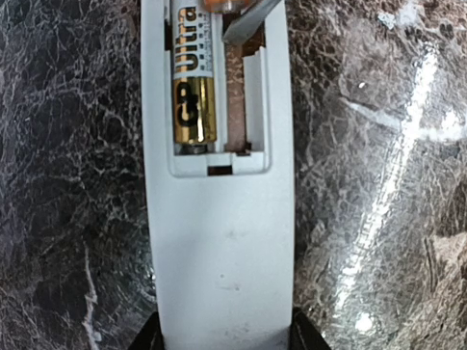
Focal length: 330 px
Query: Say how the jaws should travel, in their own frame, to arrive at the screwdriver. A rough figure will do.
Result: The fingertips need to go 0.00m right, 0.08m up and 0.02m forward.
